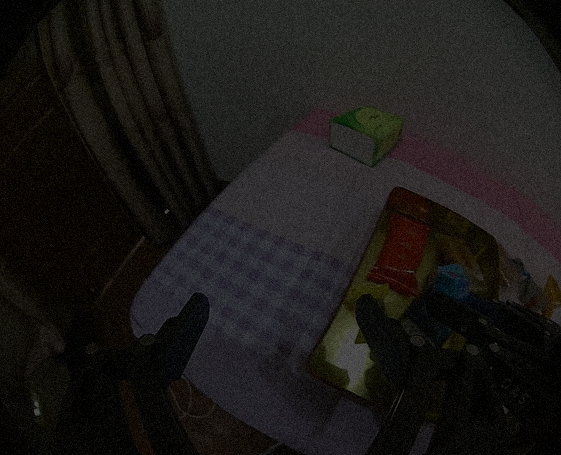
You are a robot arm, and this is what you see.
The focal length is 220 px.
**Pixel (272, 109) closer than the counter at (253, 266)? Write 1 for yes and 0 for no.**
0

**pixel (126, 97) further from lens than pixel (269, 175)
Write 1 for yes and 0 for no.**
1

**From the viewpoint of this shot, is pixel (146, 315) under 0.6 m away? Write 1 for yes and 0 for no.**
1

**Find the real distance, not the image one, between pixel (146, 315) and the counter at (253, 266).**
0.15 m.

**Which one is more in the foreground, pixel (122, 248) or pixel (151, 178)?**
Pixel (151, 178).

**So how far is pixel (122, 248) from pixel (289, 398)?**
1.06 m.

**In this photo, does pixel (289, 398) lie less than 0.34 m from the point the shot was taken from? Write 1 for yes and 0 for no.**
1

